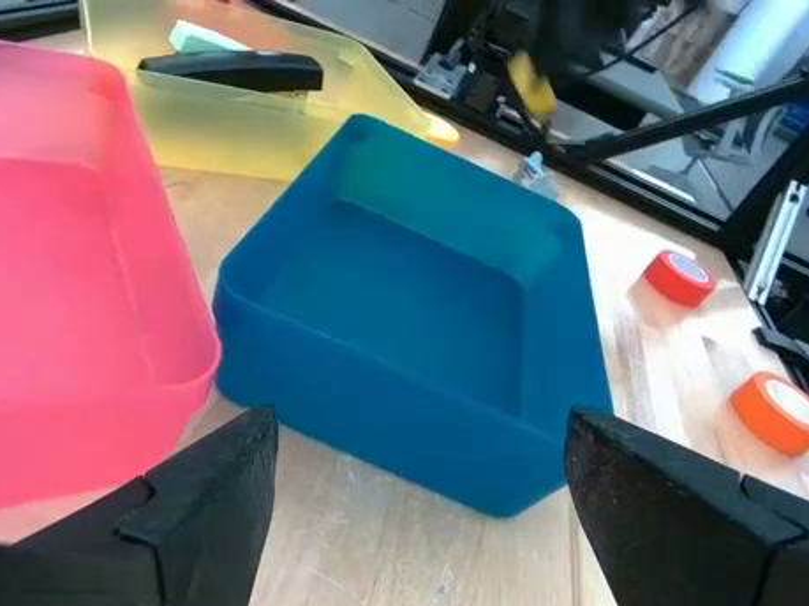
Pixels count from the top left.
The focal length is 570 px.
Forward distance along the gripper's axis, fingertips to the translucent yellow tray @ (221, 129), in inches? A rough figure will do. Looks like 13 inches.
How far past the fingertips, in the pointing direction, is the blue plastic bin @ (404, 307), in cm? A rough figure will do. I'd say 27 centimeters.
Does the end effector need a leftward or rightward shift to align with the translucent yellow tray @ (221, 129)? The translucent yellow tray @ (221, 129)? left.
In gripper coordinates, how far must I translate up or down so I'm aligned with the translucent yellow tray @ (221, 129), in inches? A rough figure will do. Move 2 inches up.
